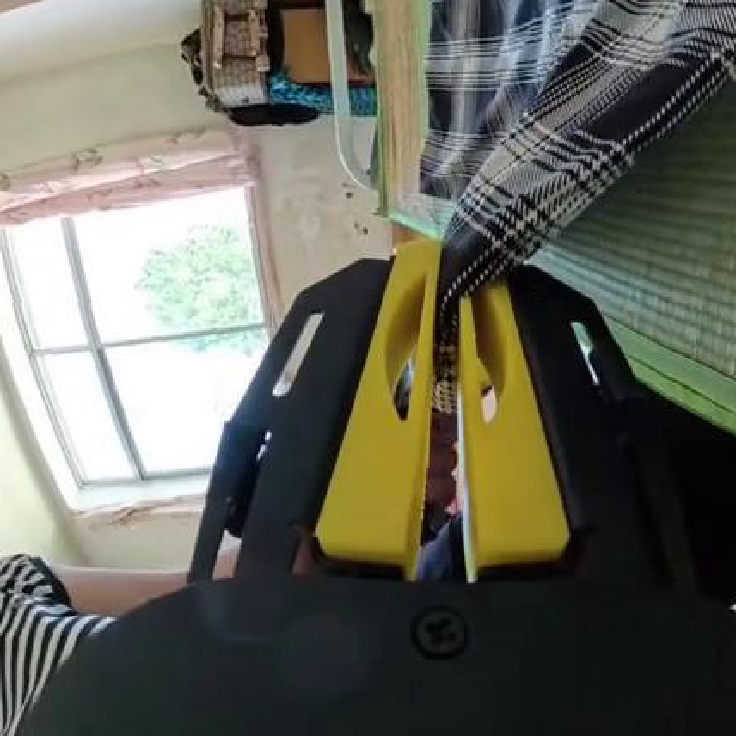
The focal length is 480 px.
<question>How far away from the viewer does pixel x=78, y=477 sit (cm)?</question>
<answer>403.0 centimetres</answer>
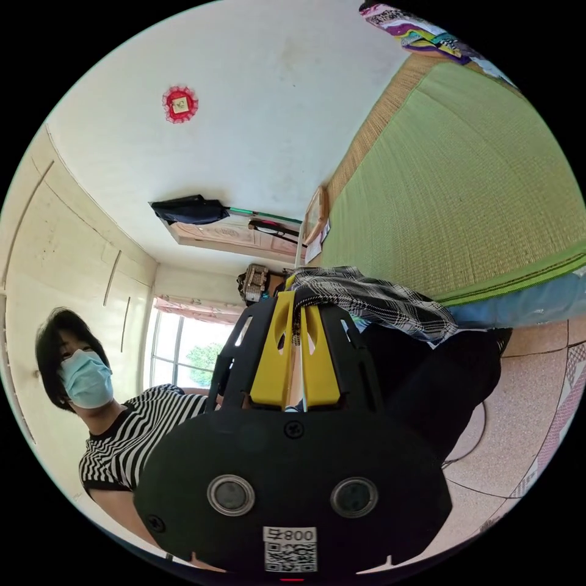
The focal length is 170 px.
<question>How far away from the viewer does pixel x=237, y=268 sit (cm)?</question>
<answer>286.5 centimetres</answer>
